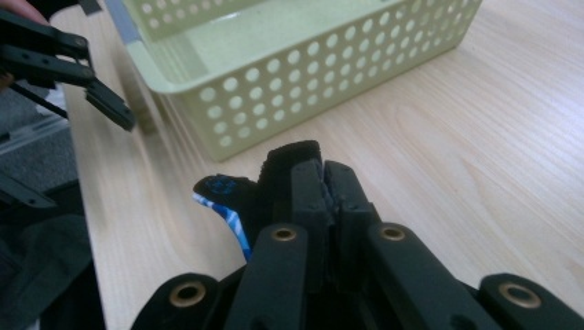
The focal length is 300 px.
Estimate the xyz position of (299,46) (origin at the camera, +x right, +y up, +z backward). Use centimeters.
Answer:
(0.5, 7.5, -18.7)

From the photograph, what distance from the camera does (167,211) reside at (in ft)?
0.71

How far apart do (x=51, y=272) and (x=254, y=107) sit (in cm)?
25.8

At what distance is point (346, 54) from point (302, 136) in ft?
0.23

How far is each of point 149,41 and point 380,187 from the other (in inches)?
11.36

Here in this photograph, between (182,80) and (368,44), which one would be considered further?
(182,80)

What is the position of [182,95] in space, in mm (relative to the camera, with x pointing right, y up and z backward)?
(-61, 39, -167)

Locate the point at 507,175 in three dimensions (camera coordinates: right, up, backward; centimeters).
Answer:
(15.6, -0.8, -21.4)

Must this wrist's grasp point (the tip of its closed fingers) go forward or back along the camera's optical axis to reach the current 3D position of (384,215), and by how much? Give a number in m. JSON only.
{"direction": "forward", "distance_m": 0.091}

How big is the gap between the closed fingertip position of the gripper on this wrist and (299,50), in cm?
11.1

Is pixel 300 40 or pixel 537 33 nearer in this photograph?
pixel 300 40

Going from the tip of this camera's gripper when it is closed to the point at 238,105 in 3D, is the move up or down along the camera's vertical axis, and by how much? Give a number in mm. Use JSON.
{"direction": "up", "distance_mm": 46}

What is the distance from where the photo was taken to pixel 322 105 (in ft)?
0.81

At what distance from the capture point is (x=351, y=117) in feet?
0.83

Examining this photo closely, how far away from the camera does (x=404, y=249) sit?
63 mm

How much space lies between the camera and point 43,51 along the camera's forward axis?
0.20m

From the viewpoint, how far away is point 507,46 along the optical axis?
0.29 m

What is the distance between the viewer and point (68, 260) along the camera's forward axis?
0.952ft

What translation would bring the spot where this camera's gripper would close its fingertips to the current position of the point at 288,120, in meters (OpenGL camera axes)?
(-0.011, 0.042, -0.127)

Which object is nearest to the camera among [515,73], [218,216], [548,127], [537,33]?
[218,216]

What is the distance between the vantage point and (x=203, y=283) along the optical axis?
58mm

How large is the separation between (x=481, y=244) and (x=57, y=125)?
1.45 m

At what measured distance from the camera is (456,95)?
0.856ft

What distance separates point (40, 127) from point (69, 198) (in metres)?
1.06

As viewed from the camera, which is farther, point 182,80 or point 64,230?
point 64,230

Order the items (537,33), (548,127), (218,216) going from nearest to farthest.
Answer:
(218,216) < (548,127) < (537,33)

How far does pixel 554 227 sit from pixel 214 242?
0.725 ft
